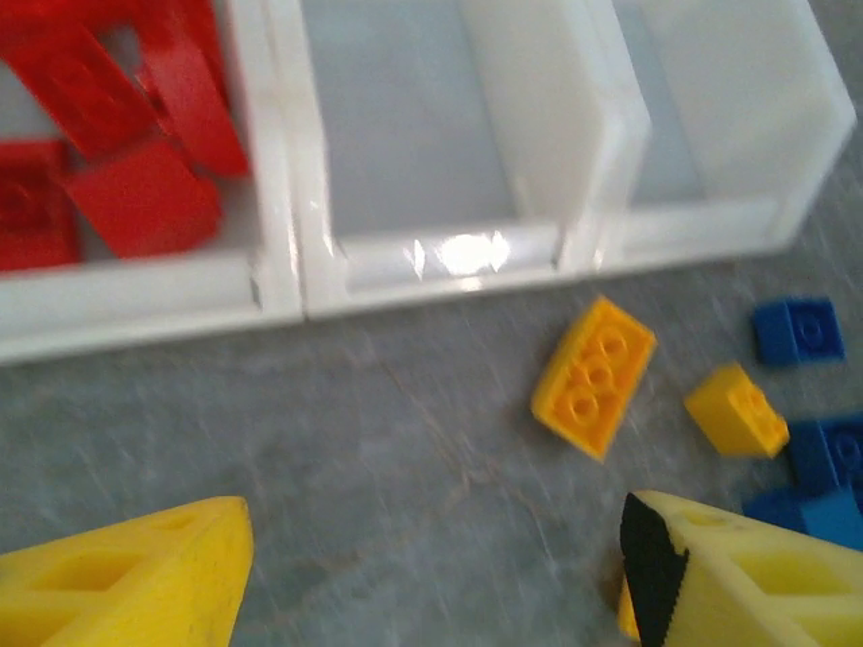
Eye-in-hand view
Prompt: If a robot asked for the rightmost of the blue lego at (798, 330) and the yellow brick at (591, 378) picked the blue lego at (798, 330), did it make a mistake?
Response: no

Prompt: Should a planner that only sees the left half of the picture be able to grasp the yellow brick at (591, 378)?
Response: no

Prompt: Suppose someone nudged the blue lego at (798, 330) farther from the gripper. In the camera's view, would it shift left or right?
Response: right

